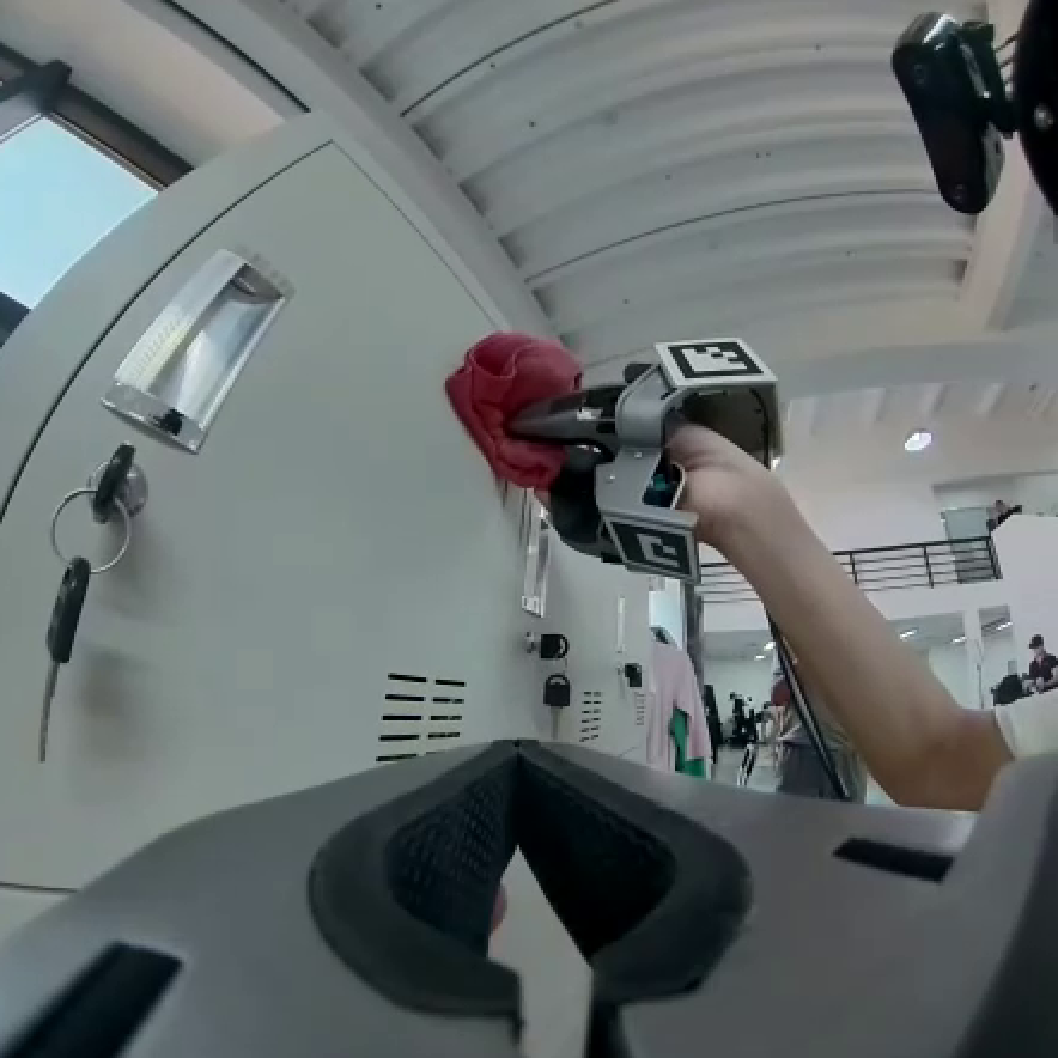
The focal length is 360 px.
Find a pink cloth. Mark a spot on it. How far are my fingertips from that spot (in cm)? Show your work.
Where the fingertips would meet: pixel (532, 735), depth ~ 11.0 cm
Pink cloth: pixel (511, 372), depth ~ 23.8 cm
Forward = object depth - fingertip depth = 23.8 - 11.0 = 12.8 cm
Right of the fingertips ~ -0.5 cm
Down from the fingertips ~ -19.4 cm
Straight-line distance = sqrt(forward**2 + right**2 + down**2) = sqrt(12.8**2 + (-0.5)**2 + (-19.4)**2) = 23.2 cm
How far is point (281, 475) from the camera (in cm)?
14.3
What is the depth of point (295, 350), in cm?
14.8
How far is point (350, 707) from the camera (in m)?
0.163
